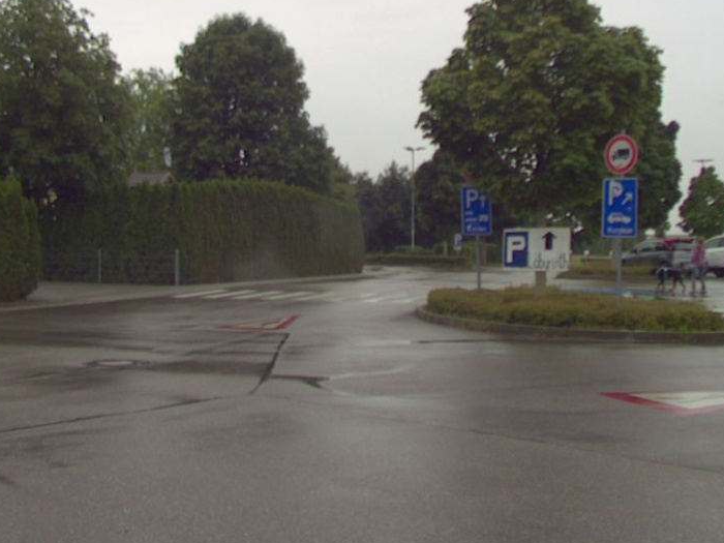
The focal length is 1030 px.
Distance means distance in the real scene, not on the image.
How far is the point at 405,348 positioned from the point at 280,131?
2988 cm

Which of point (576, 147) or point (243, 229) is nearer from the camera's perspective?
point (576, 147)

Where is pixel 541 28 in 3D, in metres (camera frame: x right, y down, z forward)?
(2.91, -3.87, 17.12)

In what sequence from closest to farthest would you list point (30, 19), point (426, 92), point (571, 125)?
point (426, 92) → point (571, 125) → point (30, 19)

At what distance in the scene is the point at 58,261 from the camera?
29.6m

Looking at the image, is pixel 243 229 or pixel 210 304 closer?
pixel 210 304

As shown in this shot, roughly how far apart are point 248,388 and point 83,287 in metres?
20.1

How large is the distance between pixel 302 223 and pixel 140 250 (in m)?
9.57

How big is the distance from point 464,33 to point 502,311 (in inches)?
192

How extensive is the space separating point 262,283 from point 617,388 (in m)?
24.2

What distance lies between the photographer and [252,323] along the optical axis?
18407mm

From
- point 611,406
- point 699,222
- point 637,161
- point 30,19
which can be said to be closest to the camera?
point 611,406

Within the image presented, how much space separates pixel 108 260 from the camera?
2903cm

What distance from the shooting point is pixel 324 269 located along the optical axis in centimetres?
3948

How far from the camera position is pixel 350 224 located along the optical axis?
4236cm

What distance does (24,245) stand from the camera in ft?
75.2

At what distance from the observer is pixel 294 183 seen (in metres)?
44.2

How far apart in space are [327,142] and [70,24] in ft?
55.8

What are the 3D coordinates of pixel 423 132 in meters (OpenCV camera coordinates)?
(1.11, -2.50, 19.19)

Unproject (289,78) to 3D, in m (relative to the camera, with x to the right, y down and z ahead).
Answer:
(-3.24, -8.24, 44.85)

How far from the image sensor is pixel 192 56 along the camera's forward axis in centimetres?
4447

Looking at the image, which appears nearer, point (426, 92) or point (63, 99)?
point (426, 92)

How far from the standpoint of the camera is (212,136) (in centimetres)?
4365
